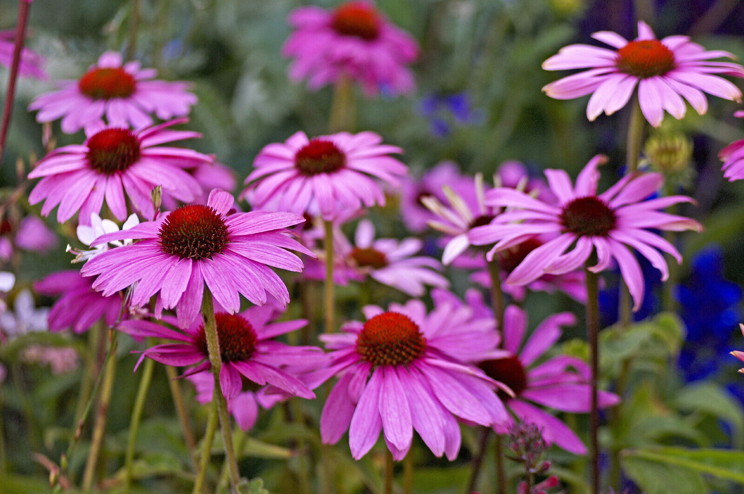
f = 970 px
1. Need to know how long the white small flower @ <97, 232> is before moving on.
3.4 cm.
2. width check, the spiky orange flower center @ <390, 340> vs 6 cm: is it wider
No.
3. Quick question, how long is the pale pink flower @ <587, 226>?
10.6 cm.
4. Give the depth of the spiky orange flower center @ <390, 340> relative to the camera.
42.9 cm.
